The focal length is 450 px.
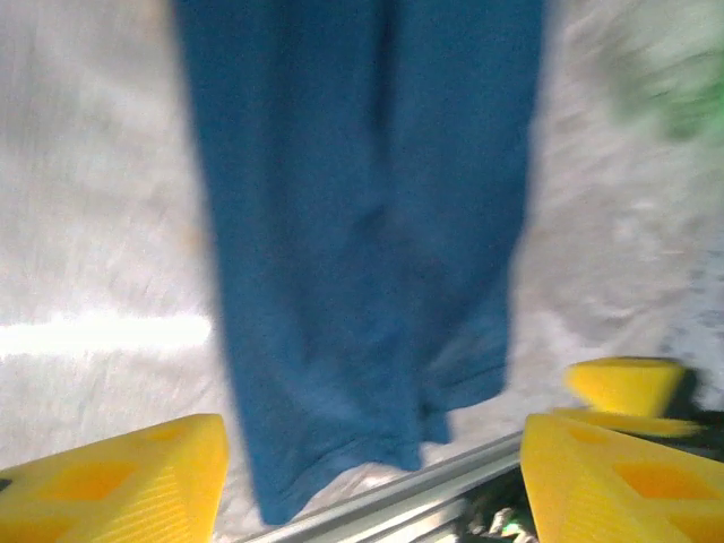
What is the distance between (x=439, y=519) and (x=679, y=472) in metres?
0.372

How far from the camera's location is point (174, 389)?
0.197 meters

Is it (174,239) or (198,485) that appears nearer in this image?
(198,485)

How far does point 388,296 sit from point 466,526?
0.976ft

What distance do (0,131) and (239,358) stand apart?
4.73 inches

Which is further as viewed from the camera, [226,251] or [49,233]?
[226,251]

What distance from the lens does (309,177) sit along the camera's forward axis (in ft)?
0.631

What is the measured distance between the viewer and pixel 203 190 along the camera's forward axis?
0.172m

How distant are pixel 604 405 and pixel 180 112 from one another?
0.981ft

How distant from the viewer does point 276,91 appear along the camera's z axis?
169 mm

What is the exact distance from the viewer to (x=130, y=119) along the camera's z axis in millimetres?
150

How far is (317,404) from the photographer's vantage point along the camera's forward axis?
24.1cm

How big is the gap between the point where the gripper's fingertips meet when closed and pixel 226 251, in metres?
0.115

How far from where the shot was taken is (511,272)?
0.309 meters

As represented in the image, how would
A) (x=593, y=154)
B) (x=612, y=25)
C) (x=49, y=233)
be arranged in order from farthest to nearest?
(x=593, y=154) > (x=612, y=25) > (x=49, y=233)

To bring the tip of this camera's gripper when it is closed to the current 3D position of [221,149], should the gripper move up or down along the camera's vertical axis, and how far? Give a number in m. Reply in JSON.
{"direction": "up", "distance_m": 0.081}

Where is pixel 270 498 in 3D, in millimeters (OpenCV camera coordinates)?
(-53, 124, 241)

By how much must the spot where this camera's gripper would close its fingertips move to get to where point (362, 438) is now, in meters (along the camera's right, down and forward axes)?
(-0.004, 0.066, 0.176)

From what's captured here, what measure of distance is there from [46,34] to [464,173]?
0.625ft

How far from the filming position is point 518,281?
32.5 centimetres

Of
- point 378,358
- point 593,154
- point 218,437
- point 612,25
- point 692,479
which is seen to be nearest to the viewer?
point 692,479

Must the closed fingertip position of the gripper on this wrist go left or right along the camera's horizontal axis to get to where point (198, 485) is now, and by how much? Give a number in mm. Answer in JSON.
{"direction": "left", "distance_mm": 32}

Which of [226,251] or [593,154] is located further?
[593,154]

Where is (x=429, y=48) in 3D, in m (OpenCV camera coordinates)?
(0.028, -0.103, 0.202)

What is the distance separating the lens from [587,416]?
225 mm

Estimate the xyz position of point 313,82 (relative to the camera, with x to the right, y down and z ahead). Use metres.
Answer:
(-0.021, -0.076, 0.176)

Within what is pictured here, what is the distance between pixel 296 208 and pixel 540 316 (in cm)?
24.9
